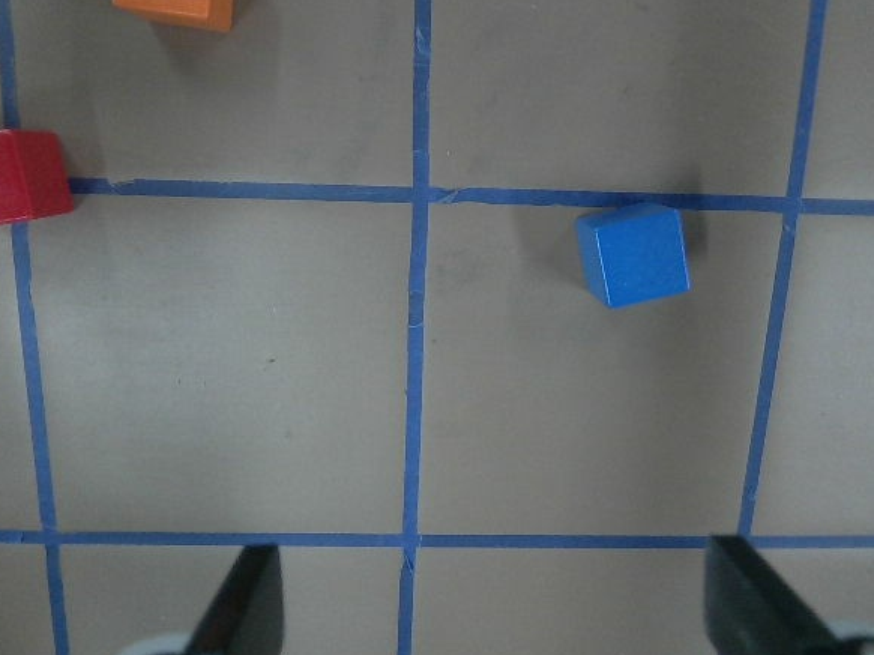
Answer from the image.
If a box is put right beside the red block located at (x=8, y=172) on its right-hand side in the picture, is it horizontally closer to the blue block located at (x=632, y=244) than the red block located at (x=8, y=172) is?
yes

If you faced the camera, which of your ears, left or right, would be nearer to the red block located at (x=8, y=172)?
right

